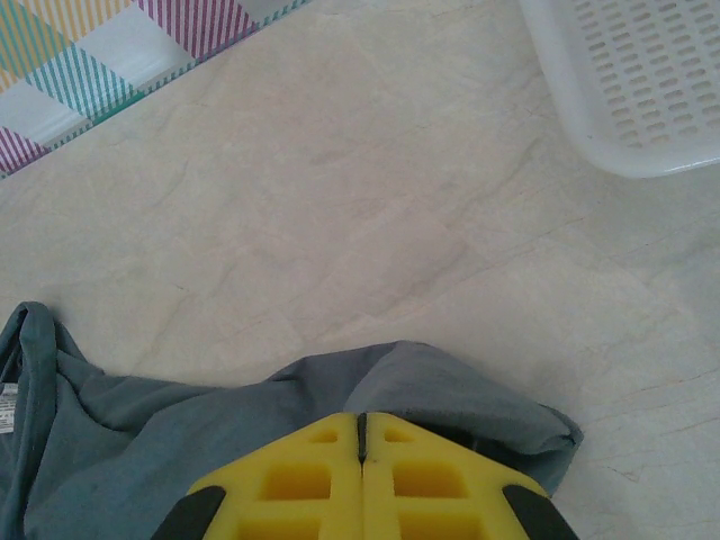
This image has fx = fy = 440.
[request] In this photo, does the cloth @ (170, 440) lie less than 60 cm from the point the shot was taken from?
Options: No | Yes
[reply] Yes
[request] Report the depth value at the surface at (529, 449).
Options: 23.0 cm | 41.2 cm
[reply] 23.0 cm
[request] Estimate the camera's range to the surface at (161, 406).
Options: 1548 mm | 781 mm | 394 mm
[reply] 394 mm
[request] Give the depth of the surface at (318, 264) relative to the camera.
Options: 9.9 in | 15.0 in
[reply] 15.0 in
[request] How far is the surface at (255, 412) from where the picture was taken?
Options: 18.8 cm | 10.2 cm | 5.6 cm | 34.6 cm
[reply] 34.6 cm
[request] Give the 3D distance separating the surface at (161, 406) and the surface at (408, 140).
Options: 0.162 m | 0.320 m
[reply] 0.320 m
